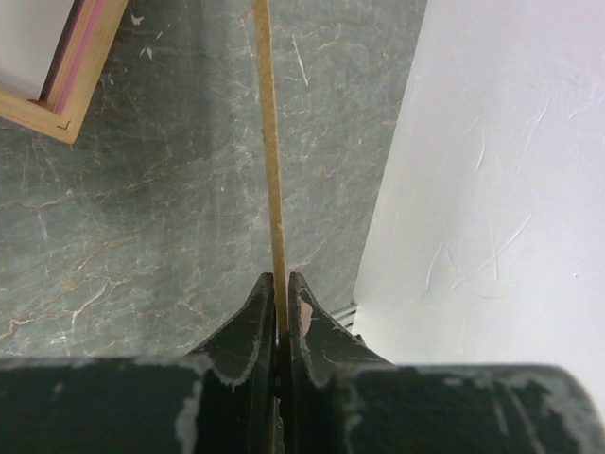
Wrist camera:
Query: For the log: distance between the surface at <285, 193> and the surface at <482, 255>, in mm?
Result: That's roughly 441 millimetres.
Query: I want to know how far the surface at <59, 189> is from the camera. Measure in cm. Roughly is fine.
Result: Roughly 29 centimetres from the viewpoint.
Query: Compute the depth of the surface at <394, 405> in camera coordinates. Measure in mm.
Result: Estimated at 32 millimetres.
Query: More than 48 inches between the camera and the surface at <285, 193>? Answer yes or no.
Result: no
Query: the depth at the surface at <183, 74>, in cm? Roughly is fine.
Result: The surface at <183, 74> sits about 36 centimetres away.
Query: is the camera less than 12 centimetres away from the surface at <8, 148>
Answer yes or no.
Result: no
